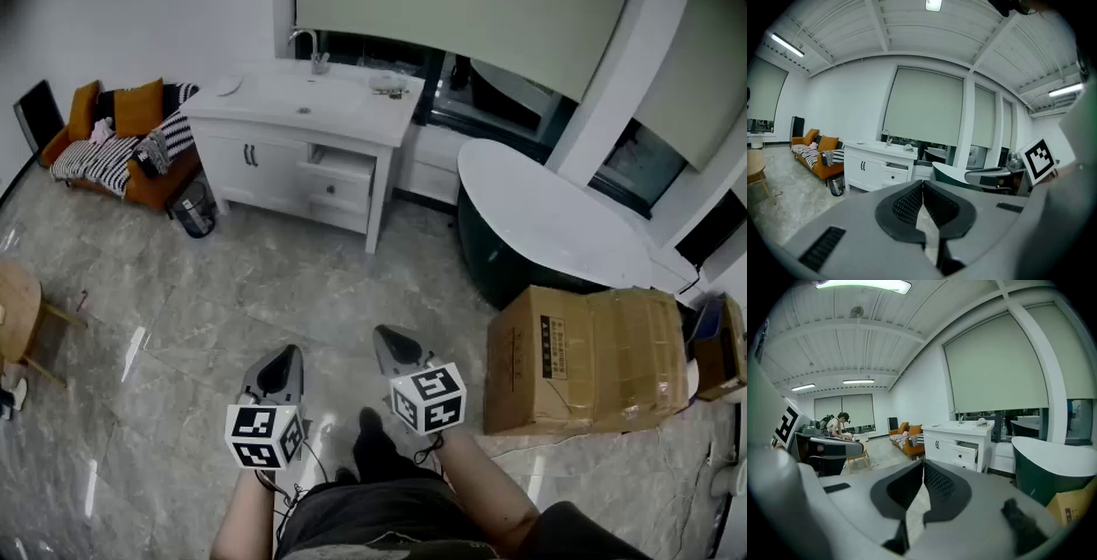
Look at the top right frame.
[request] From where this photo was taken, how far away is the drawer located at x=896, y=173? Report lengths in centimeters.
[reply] It's 85 centimetres away.
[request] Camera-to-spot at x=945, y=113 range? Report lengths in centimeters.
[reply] The spot at x=945, y=113 sits about 163 centimetres away.
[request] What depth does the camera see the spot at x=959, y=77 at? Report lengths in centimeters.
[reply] The spot at x=959, y=77 sits about 162 centimetres away.
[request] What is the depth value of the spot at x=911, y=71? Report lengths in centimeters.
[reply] Close to 158 centimetres.
